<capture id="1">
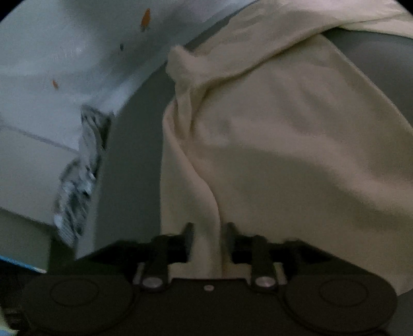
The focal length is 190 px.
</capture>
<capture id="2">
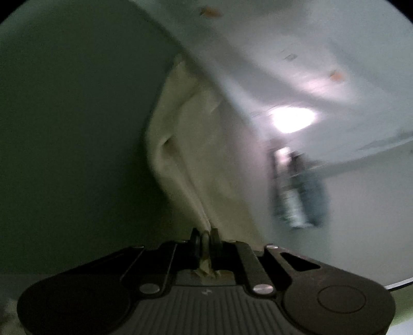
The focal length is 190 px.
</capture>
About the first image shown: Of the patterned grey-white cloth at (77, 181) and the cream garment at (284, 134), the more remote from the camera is the patterned grey-white cloth.
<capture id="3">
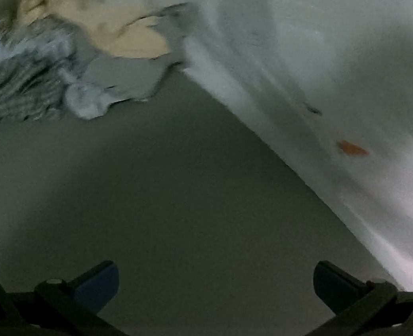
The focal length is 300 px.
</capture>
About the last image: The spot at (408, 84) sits 0.51 m from the camera.
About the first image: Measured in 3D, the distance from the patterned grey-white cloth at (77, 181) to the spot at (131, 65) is 0.43 m.
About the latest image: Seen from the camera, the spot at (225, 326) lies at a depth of 0.35 m.
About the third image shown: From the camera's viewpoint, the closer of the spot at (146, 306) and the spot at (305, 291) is the spot at (146, 306).
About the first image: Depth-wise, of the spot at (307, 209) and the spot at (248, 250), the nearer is the spot at (248, 250).
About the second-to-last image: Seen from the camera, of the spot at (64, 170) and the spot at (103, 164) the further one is the spot at (103, 164).
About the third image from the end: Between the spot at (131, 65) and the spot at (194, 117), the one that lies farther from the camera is the spot at (131, 65).
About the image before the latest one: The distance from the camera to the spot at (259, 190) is 0.58 m.
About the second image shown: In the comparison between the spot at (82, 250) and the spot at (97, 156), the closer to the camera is the spot at (82, 250).
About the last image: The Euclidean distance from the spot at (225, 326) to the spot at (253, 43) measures 0.57 m.
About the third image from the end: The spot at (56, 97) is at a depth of 0.53 m.
